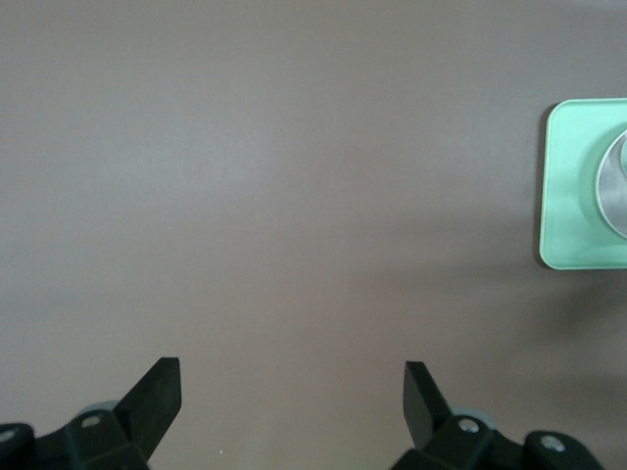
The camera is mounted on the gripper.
The estimated distance from the tray at [573, 196] to the spot at [442, 187] is 0.21 metres.
The camera sees the spot at [539, 316] at a depth of 0.63 metres.
Seen from the camera, the tray at [573, 196] lies at a depth of 0.60 metres.
The spot at [38, 262] sits 0.64 metres from the camera.
The depth of the spot at [358, 333] is 0.64 metres.
